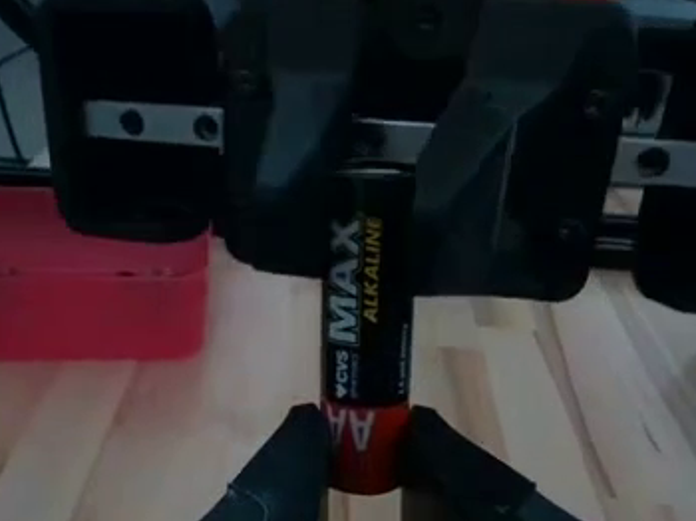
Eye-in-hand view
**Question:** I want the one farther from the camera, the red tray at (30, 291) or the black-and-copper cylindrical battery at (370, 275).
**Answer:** The red tray.

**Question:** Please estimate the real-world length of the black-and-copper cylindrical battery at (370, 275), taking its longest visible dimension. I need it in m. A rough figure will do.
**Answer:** 0.05 meters.

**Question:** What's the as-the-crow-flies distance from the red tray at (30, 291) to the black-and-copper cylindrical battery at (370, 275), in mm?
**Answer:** 329 millimeters.

